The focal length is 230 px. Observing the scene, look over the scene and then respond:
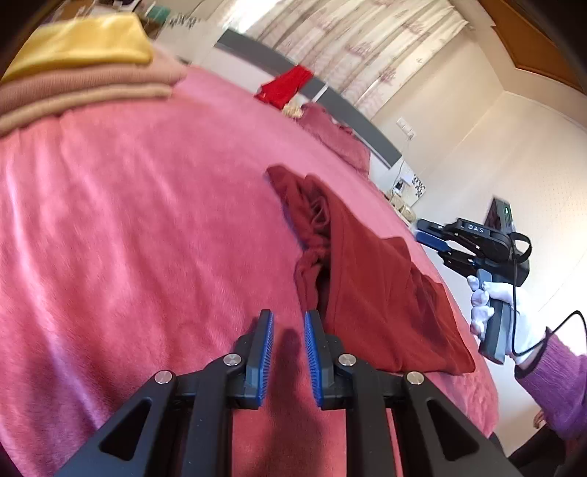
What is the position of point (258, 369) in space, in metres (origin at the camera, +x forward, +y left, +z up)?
(0.070, 0.010, -0.039)

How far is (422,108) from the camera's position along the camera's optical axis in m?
1.424

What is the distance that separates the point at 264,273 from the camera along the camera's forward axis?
0.155m

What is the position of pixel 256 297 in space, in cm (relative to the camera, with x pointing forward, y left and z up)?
(13.7, 2.0, -2.5)

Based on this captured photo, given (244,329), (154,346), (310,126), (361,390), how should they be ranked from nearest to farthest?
(361,390) < (154,346) < (244,329) < (310,126)

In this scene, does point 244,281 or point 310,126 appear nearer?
point 244,281

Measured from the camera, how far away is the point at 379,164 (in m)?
1.703

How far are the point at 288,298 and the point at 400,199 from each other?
1995mm

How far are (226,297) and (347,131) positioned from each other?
1.756 m

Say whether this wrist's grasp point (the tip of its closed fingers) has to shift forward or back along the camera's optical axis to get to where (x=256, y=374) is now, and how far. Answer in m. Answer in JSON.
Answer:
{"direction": "back", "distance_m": 0.062}

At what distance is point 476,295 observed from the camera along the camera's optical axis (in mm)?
276

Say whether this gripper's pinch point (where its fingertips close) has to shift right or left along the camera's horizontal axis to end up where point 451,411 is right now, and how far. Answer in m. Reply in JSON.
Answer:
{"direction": "right", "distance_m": 0.050}

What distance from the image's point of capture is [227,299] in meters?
0.123

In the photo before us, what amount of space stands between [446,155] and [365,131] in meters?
0.886

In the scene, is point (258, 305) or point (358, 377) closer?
point (358, 377)

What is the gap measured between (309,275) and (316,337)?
0.076 metres

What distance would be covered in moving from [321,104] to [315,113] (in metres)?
0.162

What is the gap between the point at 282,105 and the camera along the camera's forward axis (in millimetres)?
1331

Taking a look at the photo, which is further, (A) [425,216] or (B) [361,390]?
(A) [425,216]

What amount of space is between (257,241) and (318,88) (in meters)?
1.753

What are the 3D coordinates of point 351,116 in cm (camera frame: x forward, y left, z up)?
(149.7, -48.9, 110.6)

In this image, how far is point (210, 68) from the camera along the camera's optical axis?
121.0 cm

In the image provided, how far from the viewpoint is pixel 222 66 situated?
1211mm

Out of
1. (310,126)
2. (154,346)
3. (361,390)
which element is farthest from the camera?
(310,126)

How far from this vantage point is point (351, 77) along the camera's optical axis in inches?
52.41

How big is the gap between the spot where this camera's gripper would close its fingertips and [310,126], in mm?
1531

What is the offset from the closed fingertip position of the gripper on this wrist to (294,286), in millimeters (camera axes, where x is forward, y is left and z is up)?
(35, -4, 13)
